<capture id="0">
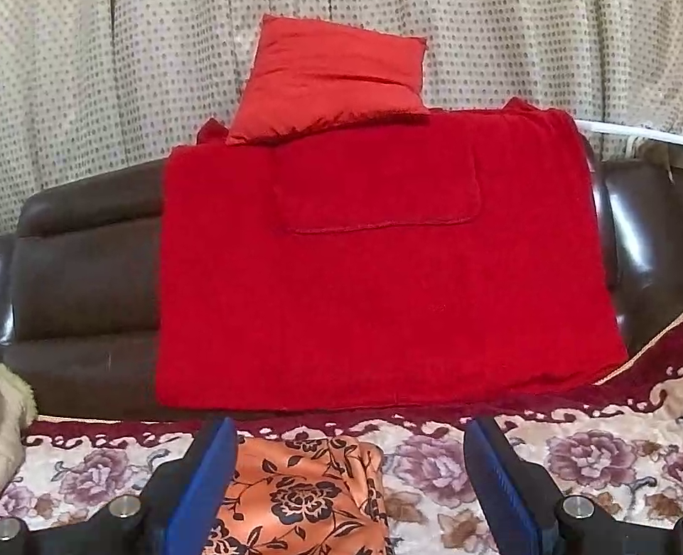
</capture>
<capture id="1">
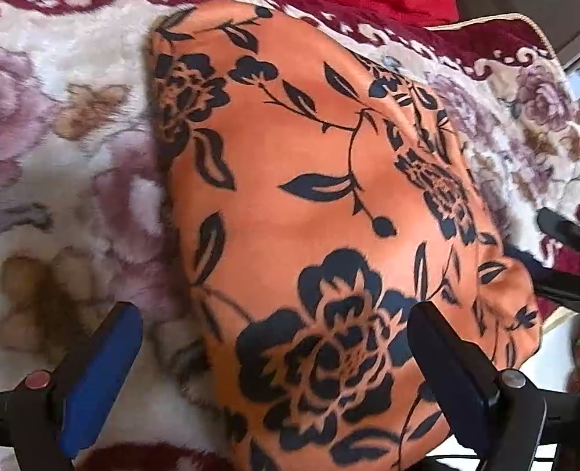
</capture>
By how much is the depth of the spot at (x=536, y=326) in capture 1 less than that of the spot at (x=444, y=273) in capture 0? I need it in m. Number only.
0.536
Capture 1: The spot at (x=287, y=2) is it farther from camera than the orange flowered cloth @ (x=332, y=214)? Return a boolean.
true
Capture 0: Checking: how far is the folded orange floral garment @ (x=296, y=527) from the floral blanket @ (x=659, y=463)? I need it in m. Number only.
0.483
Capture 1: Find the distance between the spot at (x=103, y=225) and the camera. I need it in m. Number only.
0.170
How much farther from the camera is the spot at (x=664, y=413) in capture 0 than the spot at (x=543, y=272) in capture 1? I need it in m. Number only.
0.285
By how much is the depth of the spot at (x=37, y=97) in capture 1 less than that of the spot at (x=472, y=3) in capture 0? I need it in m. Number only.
0.767
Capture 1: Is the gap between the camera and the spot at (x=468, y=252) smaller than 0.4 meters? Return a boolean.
true
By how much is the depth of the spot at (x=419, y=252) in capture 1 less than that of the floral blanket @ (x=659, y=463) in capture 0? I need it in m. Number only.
0.283
